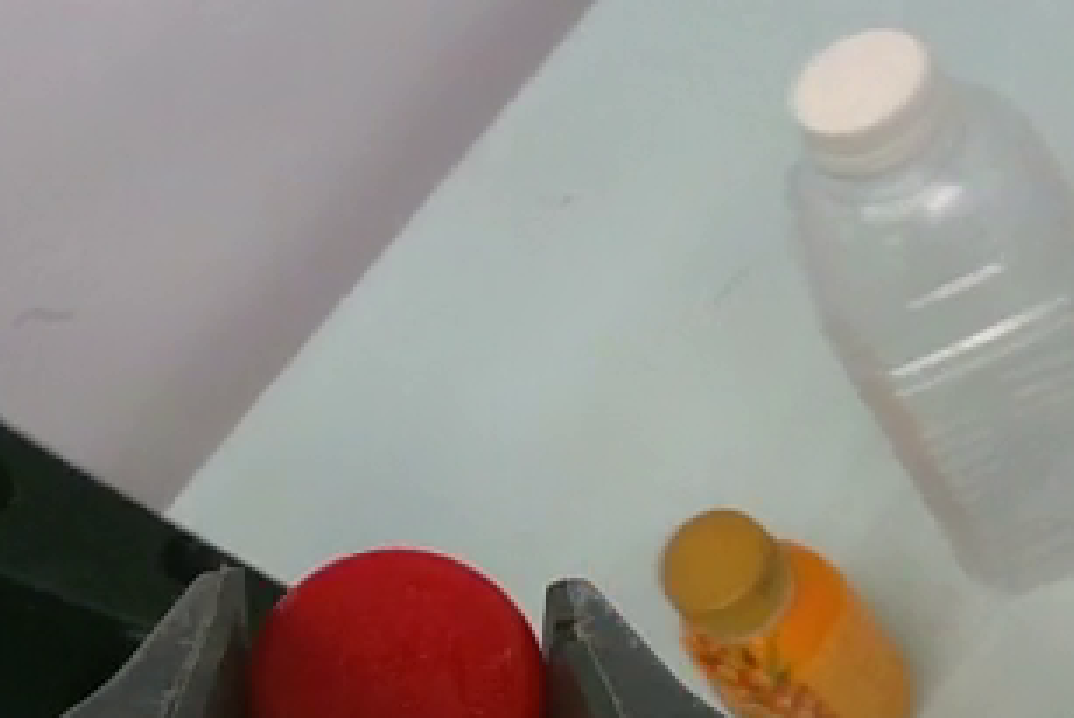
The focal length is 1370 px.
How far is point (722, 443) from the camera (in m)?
0.62
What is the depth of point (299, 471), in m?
0.78
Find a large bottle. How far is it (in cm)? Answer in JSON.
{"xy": [970, 309], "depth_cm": 39.6}
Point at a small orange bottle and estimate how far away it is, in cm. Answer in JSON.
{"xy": [792, 649], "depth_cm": 45.5}
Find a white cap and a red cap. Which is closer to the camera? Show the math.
White cap: at (869, 92), depth ≈ 37.0 cm
Red cap: at (393, 667), depth ≈ 13.7 cm
Comparison: 13.7 < 37.0
Closer to the camera: red cap
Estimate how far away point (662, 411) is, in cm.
65.2
